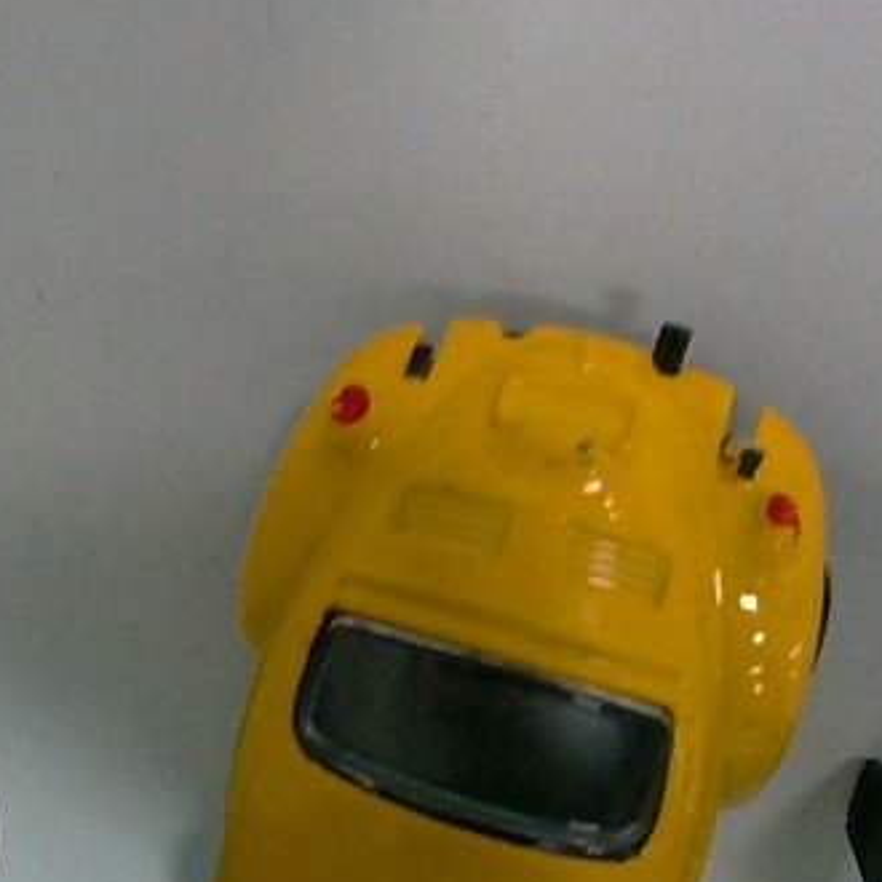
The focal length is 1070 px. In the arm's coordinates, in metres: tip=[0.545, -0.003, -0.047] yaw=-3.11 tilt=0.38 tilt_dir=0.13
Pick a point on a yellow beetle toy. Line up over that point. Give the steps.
Yellow beetle toy: pixel (514, 776)
Going straight down, the gripper lands at: (402, 774)
Offset right in the image ~ 0.013 m
Offset up in the image ~ 0.019 m
Image right, in the arm's axes = (cos(yaw), sin(yaw)) = (cos(-3.11), sin(-3.11)) = (-1.000, -0.032)
Image up, in the arm's axes = (-sin(yaw), cos(yaw)) = (0.032, -1.000)
Move = offset right * image right + offset up * image up = 0.013 * (-1.000, -0.032) + 0.019 * (0.032, -1.000) = (-0.012, -0.019) m
Target = tip + move = (0.545, -0.003) + (-0.012, -0.019) = (0.533, -0.022) m
Length of the move = sqrt((-0.012)**2 + (-0.019)**2) = 0.022 m
Lined up to begin with (within 0.02 m)? 0.022 >= 0.02, so no
